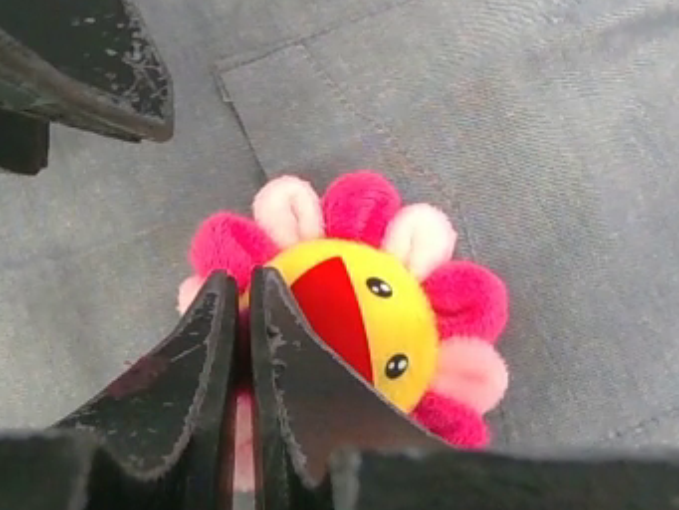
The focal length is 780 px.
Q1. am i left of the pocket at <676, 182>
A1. yep

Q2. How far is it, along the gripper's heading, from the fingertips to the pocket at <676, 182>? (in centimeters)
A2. 2.8

